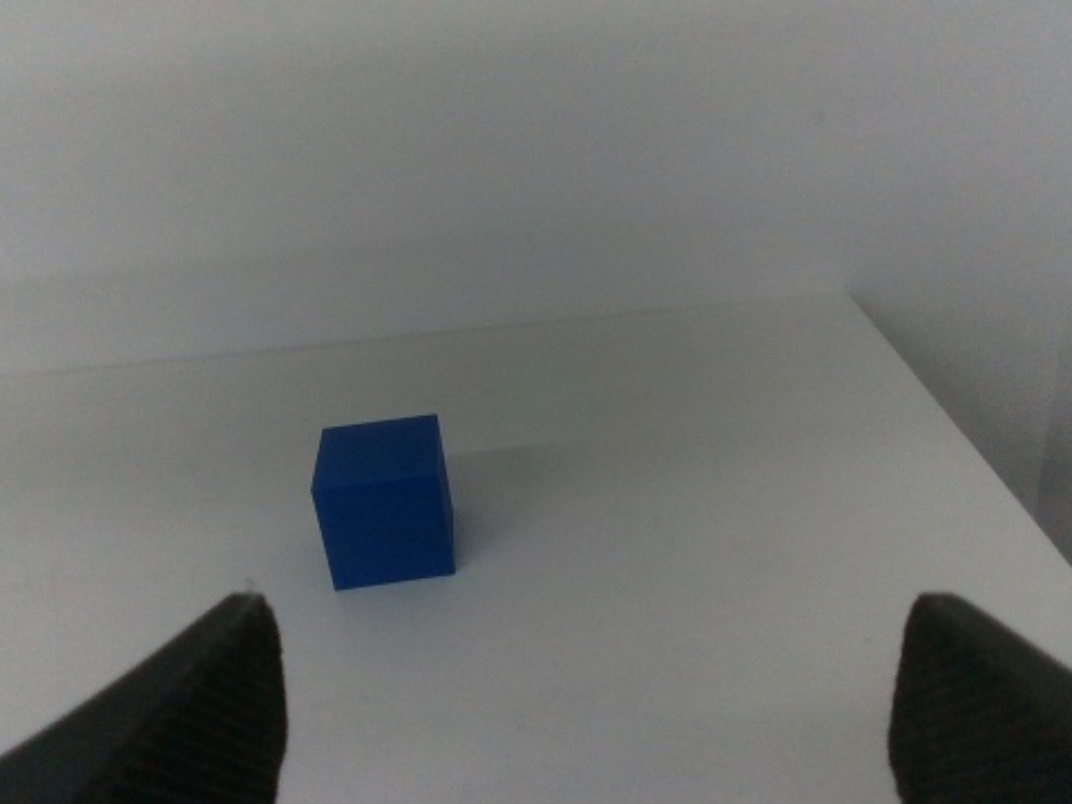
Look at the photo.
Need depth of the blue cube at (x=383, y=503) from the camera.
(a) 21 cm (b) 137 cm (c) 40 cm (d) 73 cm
(c) 40 cm
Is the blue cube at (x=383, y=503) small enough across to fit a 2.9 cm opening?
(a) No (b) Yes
(a) No
